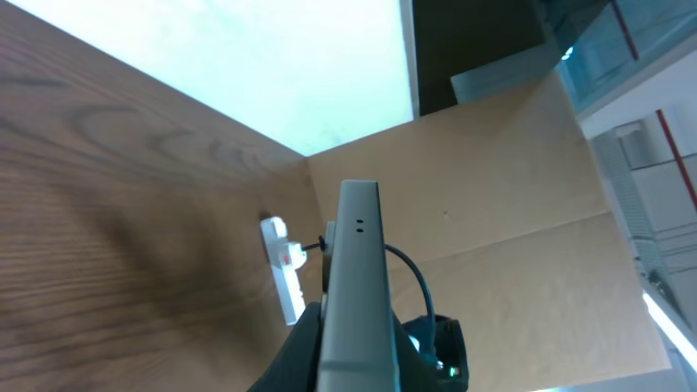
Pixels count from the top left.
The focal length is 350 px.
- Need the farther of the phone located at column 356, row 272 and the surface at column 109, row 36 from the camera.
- the surface at column 109, row 36
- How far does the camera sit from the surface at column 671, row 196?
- 256.1 cm
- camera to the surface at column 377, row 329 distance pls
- 7.3 cm
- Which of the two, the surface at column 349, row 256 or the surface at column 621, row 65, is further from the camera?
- the surface at column 621, row 65
